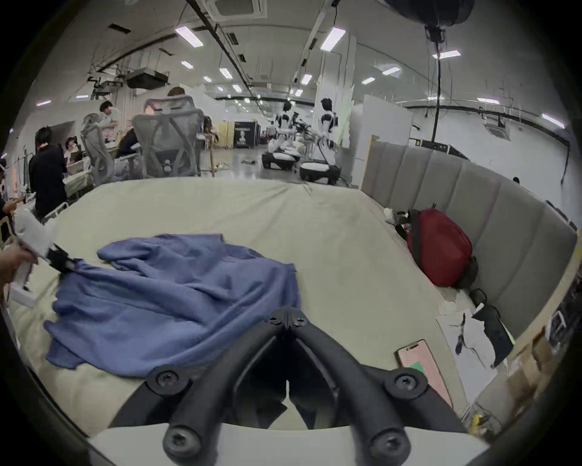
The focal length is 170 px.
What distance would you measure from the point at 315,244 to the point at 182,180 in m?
0.852

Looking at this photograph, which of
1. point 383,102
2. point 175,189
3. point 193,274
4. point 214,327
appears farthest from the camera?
point 383,102

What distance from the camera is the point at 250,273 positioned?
0.915ft

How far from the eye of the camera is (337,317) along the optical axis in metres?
0.266

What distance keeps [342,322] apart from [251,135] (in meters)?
7.015

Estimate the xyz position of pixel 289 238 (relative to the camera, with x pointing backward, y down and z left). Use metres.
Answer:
(-0.457, 0.015, 0.005)

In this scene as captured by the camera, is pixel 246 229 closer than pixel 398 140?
Yes

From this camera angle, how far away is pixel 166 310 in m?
0.204

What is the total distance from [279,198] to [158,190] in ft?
2.054

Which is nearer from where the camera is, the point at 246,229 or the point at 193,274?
the point at 193,274

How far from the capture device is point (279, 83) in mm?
5391

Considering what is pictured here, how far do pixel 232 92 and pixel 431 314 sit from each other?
27.425 ft

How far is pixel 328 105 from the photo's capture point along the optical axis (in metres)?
2.295

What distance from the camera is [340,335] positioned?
236 millimetres

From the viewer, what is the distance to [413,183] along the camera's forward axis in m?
0.578

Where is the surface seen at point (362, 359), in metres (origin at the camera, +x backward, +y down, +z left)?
(-0.201, 0.189, -0.107)

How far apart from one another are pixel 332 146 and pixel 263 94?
5665 millimetres

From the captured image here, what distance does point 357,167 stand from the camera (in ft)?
9.082

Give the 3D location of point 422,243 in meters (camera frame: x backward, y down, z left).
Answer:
(-0.410, 0.031, -0.386)

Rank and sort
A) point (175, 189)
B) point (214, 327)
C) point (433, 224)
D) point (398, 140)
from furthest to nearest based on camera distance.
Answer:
point (398, 140) → point (175, 189) → point (433, 224) → point (214, 327)

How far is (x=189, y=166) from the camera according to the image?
1.065 m

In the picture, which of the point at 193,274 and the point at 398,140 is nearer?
the point at 193,274

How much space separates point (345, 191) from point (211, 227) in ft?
2.491
